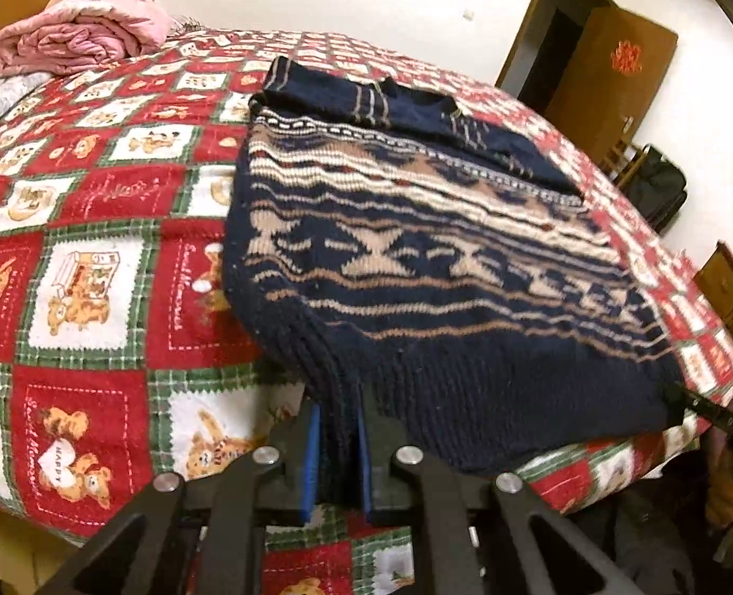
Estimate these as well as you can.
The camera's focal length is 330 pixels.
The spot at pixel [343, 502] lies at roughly 9.6 cm from the camera.
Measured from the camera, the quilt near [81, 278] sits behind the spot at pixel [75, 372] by 2.2 cm.
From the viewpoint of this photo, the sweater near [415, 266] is 19.7 cm away.
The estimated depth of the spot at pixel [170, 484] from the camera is 5.5 cm.
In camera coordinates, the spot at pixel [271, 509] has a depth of 5.8 cm.
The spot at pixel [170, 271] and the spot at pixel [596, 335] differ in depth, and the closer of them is the spot at pixel [170, 271].
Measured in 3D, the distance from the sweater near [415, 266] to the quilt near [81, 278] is 20.3 cm.
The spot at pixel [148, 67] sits 38.5 cm from the camera.
